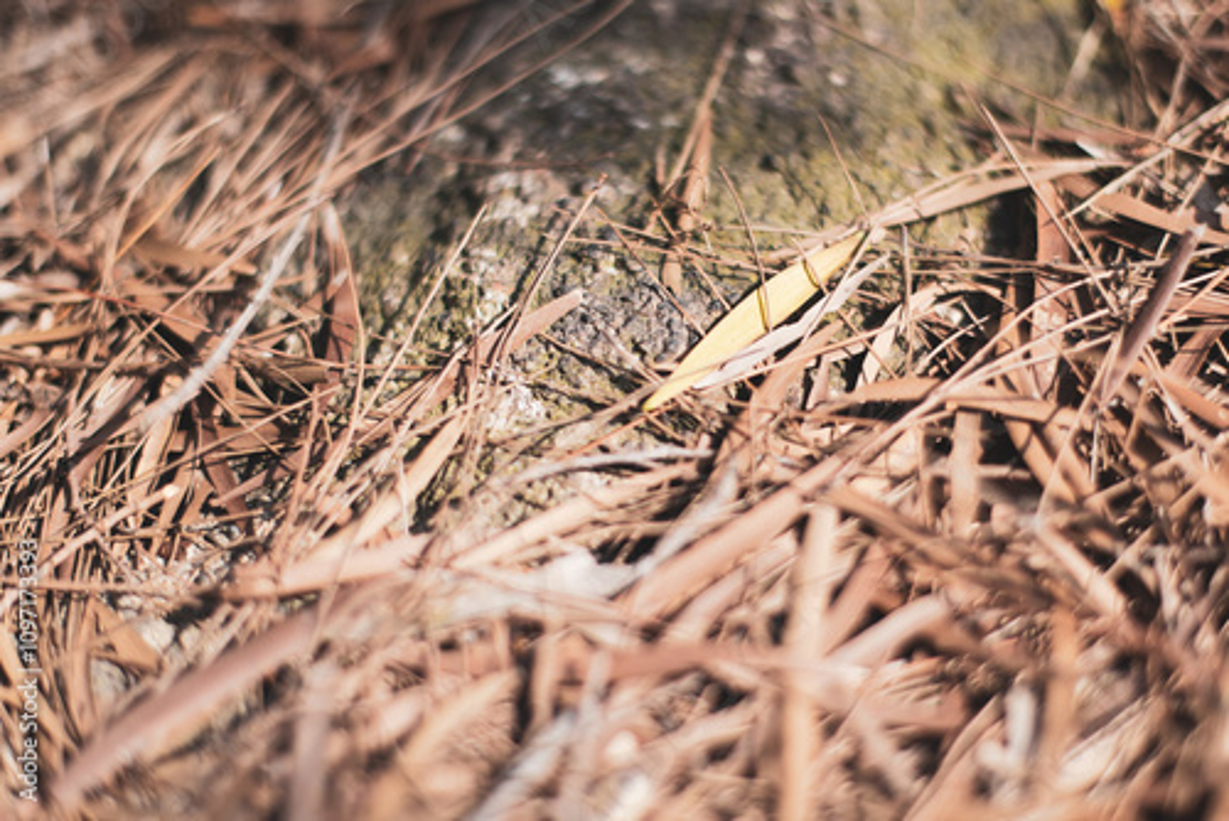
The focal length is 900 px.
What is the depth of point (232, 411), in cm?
24.2
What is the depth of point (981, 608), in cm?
20.1
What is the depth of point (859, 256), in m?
0.248
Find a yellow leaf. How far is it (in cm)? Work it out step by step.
Position in the image: (755, 318)
Endpoints: (645, 406), (863, 232)
Apparent size = √((863 − 645)² + (406 − 232)²) = 279 px
Physical size ≈ 7.5 cm
Depth = focal length × physical size / apparent size = 900 × 7.5 / 279 = 24.2 cm
